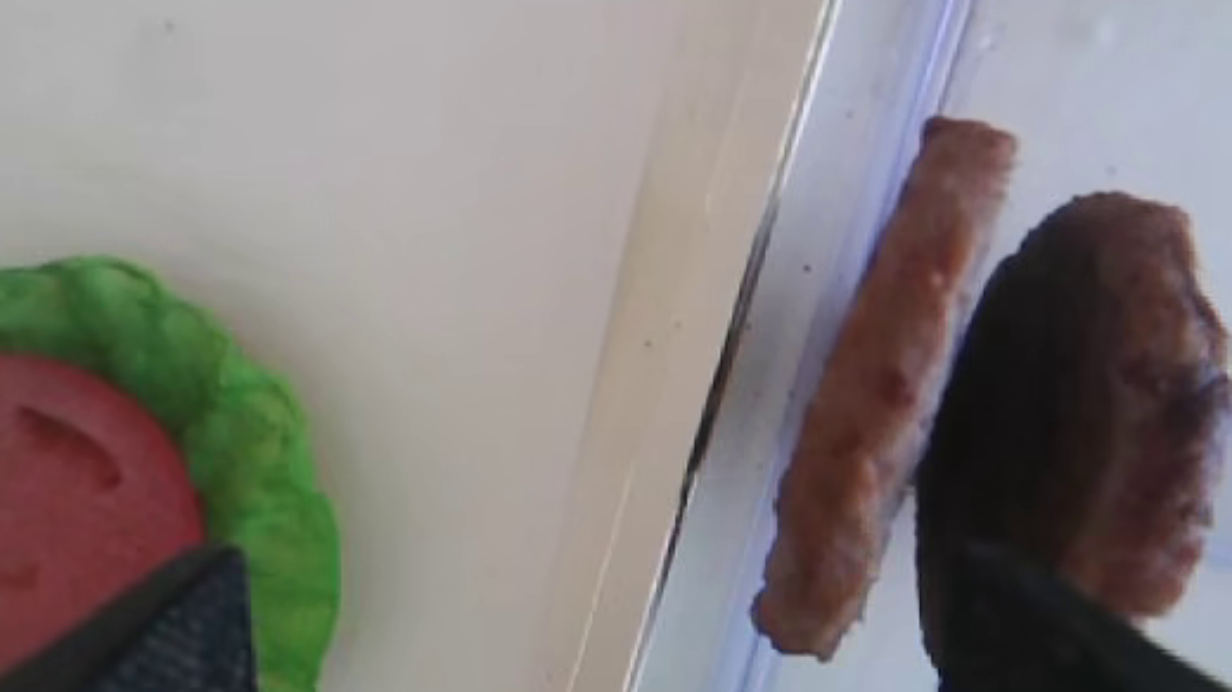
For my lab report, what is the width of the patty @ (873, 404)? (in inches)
0.6
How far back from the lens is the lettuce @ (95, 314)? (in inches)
9.0
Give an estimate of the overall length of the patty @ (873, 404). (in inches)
3.4
